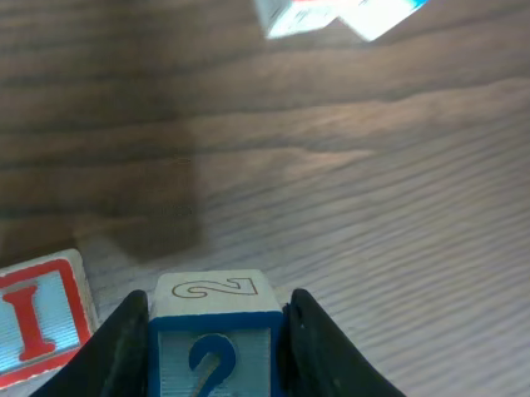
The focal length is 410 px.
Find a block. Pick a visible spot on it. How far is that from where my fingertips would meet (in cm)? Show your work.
Where the fingertips would meet: at (207, 315), depth ~ 9.5 cm
Block: at (28, 304), depth ~ 11.3 cm
Ahead = object depth - fingertip depth = 11.3 - 9.5 = 1.8 cm
Right of the fingertips ~ -5.0 cm
Down from the fingertips ~ 0.3 cm
Distance = sqrt(ahead**2 + right**2 + down**2) = sqrt(1.8**2 + (-5.0)**2 + 0.3**2) = 5.3 cm
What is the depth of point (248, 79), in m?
0.167
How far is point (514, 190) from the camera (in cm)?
19.1
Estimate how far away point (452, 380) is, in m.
0.173
